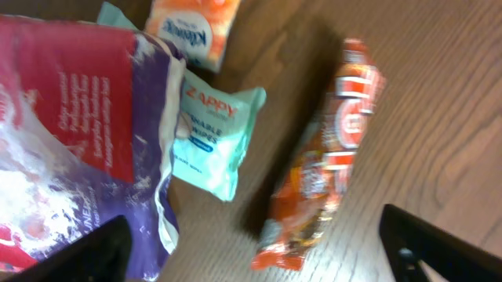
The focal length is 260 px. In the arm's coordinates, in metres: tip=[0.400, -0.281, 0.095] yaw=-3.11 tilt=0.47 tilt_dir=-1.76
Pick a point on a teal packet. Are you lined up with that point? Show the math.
Teal packet: at (209, 153)
Going straight down, the gripper lands at: (236, 192)
Gap right in the image ≈ -0.017 m
Gap up in the image ≈ 0.029 m
Image right, in the arm's axes = (cos(yaw), sin(yaw)) = (cos(-3.11), sin(-3.11)) = (-1.000, -0.032)
Image up, in the arm's axes = (-sin(yaw), cos(yaw)) = (0.032, -1.000)
Move = gap right × image right + gap up × image up = -0.017 × (-1.000, -0.032) + 0.029 × (0.032, -1.000) = (0.018, -0.028) m
New position = tip + move = (0.400, -0.281) + (0.018, -0.028) = (0.418, -0.309) m
Length of the move = √(0.018² + (-0.028)²) = 0.033 m
Lined up (within 0.02 m)? 0.033 ≥ 0.02, so no
